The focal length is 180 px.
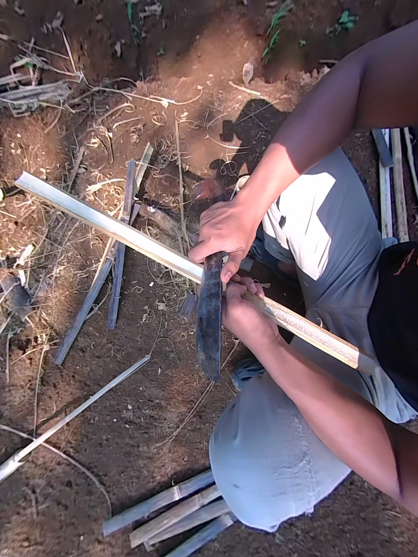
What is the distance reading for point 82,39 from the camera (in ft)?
3.662

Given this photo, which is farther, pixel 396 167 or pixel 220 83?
pixel 220 83

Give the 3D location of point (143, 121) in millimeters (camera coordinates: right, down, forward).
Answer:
(-314, -753, 873)

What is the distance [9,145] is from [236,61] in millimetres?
1402

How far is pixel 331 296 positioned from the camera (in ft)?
1.325

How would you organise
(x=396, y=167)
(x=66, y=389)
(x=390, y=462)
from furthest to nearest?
(x=396, y=167) → (x=66, y=389) → (x=390, y=462)

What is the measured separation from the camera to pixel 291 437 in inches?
9.56

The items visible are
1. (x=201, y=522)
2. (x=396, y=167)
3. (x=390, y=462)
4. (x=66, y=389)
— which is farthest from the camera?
(x=396, y=167)

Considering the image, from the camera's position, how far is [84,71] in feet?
3.917

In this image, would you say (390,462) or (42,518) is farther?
(42,518)

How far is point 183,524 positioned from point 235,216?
85.1 cm

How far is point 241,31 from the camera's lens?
1.112 meters

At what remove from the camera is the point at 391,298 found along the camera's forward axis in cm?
30.8

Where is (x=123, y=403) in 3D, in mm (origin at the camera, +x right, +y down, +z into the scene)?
(-291, 425, 618)

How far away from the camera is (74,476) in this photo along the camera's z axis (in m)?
0.573

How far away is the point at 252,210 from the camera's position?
282mm

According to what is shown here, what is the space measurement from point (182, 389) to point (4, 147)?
1319mm

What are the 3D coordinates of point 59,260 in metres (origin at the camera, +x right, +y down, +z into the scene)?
(-0.613, -0.075, 0.750)

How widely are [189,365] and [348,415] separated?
1.647 ft

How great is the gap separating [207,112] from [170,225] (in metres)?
0.642

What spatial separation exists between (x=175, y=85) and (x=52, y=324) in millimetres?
1293

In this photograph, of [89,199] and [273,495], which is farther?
[89,199]

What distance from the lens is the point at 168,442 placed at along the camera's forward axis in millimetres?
581
